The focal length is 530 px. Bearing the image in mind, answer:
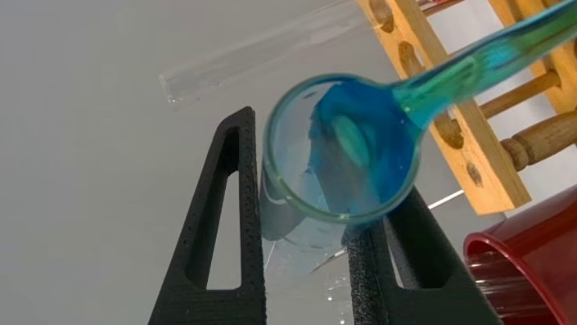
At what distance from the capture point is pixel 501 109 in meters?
0.264

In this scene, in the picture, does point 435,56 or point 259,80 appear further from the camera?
point 259,80

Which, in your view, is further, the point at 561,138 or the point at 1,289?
the point at 1,289

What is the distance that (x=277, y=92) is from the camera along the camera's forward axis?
17.36 inches

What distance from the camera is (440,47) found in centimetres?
22.1

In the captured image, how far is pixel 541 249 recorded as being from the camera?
22.7 centimetres

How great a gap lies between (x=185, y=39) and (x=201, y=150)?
0.097m

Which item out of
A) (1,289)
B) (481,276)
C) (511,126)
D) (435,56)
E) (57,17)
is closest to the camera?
(435,56)

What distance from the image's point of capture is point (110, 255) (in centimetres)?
41.6

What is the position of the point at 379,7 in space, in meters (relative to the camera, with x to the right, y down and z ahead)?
(0.042, -0.072, 0.246)

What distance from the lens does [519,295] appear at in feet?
0.917

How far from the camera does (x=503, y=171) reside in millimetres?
214

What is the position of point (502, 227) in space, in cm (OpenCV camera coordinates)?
(9.6, 2.9, 24.6)

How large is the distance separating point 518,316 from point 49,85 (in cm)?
38.1

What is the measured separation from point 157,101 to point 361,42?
18.0cm

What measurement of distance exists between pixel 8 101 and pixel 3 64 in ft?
0.111

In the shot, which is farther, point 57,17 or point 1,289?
point 57,17

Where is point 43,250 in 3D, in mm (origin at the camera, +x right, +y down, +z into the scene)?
(-197, 71, 413)

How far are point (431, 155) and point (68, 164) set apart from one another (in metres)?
0.300

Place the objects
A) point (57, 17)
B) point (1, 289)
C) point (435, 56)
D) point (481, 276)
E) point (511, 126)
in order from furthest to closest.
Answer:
point (57, 17) → point (1, 289) → point (511, 126) → point (481, 276) → point (435, 56)

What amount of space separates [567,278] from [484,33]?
0.174 metres

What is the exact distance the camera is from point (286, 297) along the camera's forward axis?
42.0cm

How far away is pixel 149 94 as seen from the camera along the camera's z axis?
0.435 m
